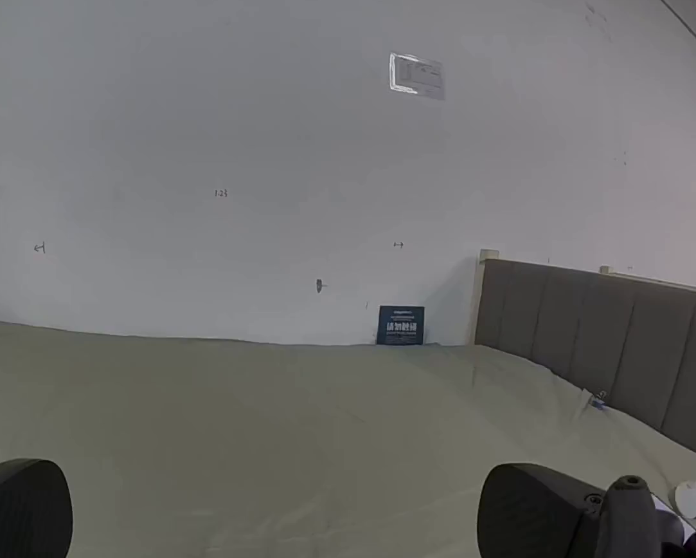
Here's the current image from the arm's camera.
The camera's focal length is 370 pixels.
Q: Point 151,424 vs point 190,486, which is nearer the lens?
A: point 190,486
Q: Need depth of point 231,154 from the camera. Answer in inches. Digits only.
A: 42.9
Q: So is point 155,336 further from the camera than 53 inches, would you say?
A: no
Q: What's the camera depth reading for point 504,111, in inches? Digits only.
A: 52.7
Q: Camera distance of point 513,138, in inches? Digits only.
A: 53.6
